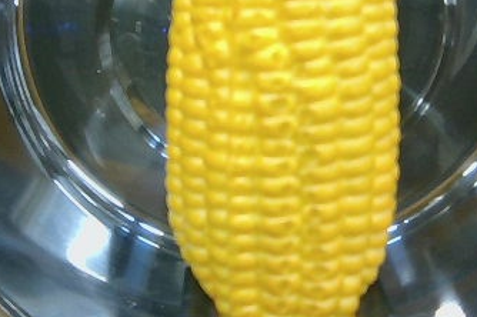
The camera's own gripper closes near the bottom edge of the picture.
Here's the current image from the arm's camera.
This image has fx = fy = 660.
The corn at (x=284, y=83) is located 7.1 centimetres from the end effector's fingertips.
